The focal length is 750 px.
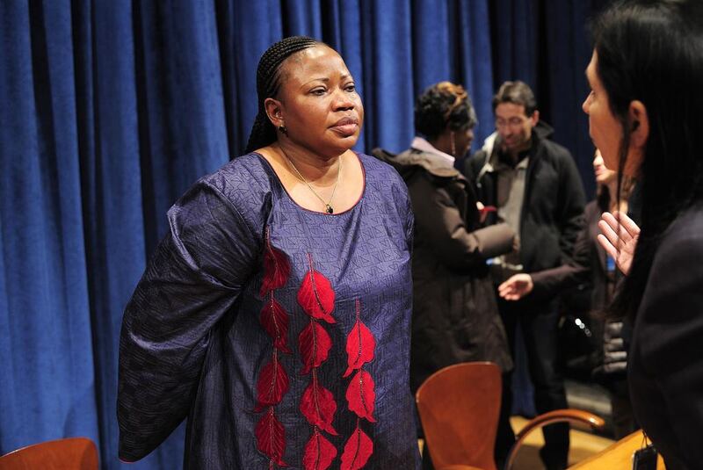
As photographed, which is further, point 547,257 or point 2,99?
point 547,257

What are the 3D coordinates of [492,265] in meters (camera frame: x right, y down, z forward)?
(0.62, 0.14, 3.32)

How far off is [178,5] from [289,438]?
68.8 inches

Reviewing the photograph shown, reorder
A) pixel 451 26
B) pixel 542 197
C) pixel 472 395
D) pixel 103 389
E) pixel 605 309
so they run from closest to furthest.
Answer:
pixel 605 309 → pixel 472 395 → pixel 103 389 → pixel 542 197 → pixel 451 26

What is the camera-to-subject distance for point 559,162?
323 cm

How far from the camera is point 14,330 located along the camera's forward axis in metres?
2.43

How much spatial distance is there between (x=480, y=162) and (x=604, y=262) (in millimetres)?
814

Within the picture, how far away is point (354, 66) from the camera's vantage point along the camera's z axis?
132 inches

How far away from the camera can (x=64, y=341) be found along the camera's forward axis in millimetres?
2555

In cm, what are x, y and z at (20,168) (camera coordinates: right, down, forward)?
(-106, -21, 240)

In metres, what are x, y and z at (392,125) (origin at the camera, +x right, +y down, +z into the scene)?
(0.19, -0.52, 3.53)

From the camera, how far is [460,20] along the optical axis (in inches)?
153

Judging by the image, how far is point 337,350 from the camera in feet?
5.13

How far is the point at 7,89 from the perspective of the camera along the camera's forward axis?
238 cm

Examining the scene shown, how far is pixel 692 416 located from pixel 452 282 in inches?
73.5

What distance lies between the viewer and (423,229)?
2662mm

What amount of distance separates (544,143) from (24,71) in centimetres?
208

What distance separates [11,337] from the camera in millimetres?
2430

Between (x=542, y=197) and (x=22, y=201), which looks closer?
(x=22, y=201)

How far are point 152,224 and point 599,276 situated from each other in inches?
69.1

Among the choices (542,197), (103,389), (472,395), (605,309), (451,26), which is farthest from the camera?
(451,26)

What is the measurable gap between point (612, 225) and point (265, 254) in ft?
2.20

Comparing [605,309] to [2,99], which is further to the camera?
[2,99]
